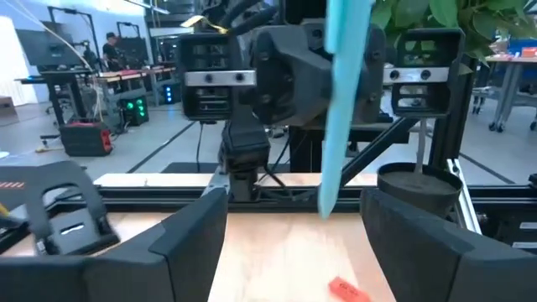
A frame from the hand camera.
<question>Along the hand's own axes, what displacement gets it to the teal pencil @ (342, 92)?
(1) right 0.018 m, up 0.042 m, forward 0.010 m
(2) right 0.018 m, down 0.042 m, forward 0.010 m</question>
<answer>1</answer>
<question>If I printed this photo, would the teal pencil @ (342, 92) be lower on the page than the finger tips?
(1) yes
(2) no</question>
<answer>2</answer>
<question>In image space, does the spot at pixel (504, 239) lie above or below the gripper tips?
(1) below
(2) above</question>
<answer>1</answer>
